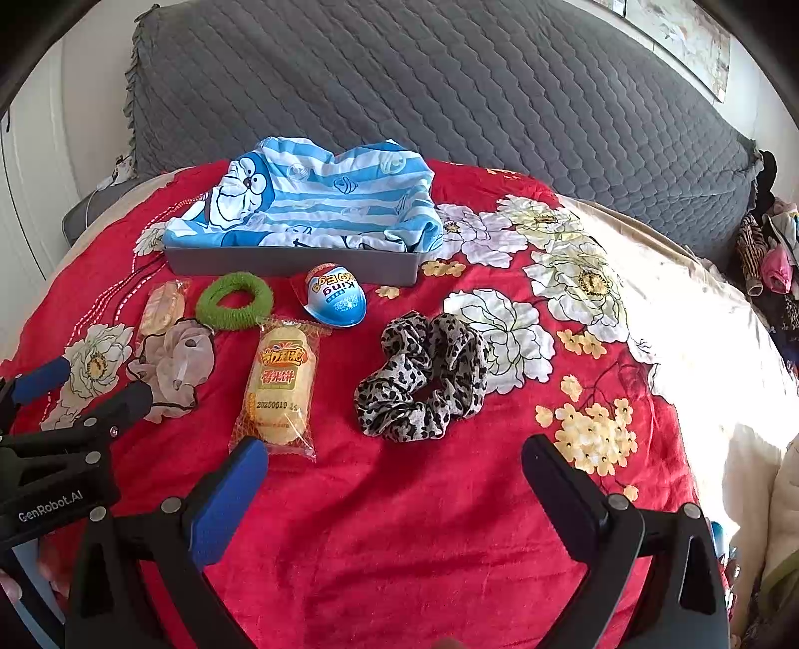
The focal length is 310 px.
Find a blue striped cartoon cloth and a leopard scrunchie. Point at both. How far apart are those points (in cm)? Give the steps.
Blue striped cartoon cloth: at (287, 192), depth ≈ 41.6 cm
Leopard scrunchie: at (445, 348), depth ≈ 20.4 cm
Difference in the image plane ≈ 32.1 cm
Depth difference = 41.6 - 20.4 = 21.2 cm
Total distance = sqrt(difference in the image plane^2 + depth difference^2) = sqrt(32.1^2 + 21.2^2) = 38.5 cm
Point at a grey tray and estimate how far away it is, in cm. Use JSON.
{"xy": [373, 266], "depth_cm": 27.7}
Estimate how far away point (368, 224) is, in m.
0.356
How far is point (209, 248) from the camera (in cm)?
26.9
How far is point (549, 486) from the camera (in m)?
0.083
